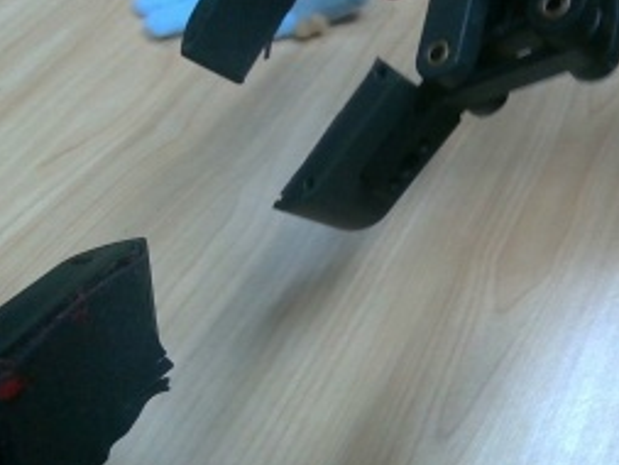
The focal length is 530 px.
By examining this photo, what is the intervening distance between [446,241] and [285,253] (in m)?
0.073

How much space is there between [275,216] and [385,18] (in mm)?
147

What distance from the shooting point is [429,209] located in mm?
246

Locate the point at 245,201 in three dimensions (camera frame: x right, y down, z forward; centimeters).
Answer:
(-2.9, -1.4, 25.5)

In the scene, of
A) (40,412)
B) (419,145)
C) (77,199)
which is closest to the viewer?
(40,412)

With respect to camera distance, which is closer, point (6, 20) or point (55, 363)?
point (55, 363)

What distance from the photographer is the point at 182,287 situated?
0.235 metres

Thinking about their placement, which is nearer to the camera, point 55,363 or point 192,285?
point 55,363

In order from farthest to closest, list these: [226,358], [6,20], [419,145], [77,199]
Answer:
[6,20]
[77,199]
[226,358]
[419,145]

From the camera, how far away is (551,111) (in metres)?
0.270

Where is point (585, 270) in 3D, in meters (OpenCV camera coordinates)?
(0.123, 0.017, 0.225)

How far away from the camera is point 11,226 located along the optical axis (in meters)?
0.257

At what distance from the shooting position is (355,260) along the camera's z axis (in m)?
0.236

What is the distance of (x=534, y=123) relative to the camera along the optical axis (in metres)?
0.267

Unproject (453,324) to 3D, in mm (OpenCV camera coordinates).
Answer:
(61, 39, 218)

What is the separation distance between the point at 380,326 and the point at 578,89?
0.176m

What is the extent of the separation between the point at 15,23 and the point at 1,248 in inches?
6.07

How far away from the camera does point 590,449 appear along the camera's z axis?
0.189m

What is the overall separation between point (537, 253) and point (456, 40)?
14.9 centimetres

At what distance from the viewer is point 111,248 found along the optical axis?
0.283 ft

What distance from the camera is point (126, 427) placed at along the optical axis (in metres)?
0.082

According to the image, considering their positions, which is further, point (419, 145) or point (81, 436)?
point (419, 145)

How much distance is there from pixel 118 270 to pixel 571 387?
0.616ft
